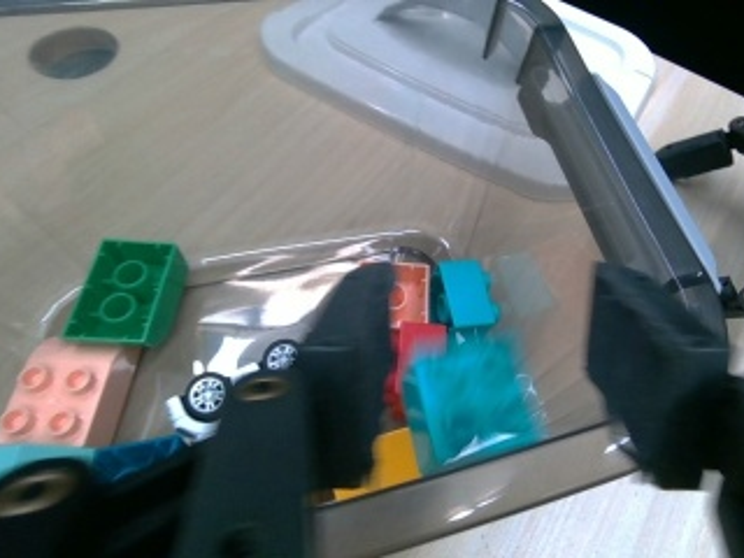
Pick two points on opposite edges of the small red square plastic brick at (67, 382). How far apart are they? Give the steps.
Actual size ~ 3.8 cm
Edges: (61, 443), (72, 346)
Size in the image = sqrt((72 - 61)**2 + (443 - 346)**2) = 98 px
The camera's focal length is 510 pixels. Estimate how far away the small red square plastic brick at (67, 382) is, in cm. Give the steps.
Depth = focal length * actual size / size in the image = 510 * 3.8 / 98 = 19.8 cm
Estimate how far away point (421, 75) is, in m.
0.322
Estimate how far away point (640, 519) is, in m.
0.216
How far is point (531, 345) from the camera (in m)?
0.249
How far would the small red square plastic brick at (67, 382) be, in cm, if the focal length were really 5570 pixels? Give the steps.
Depth = focal length * actual size / size in the image = 5570 * 3.8 / 98 = 216.0 cm
